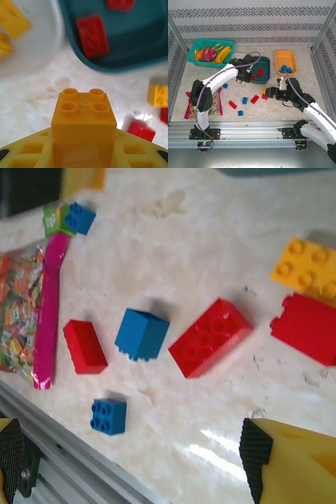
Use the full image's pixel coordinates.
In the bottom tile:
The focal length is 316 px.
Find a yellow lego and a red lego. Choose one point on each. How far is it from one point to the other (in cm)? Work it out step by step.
Yellow lego: pixel (326, 276), depth: about 19.3 cm
Red lego: pixel (317, 328), depth: about 18.3 cm
Gap across the image: about 3.4 cm
Depth gap = 19.3 - 18.3 = 1.0 cm
Distance = sqrt(gap across the image^2 + depth gap^2) = sqrt(3.4^2 + 1.0^2) = 3.5 cm
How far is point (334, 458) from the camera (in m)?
0.07
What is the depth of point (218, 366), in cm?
26.0
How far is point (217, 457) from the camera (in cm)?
25.1
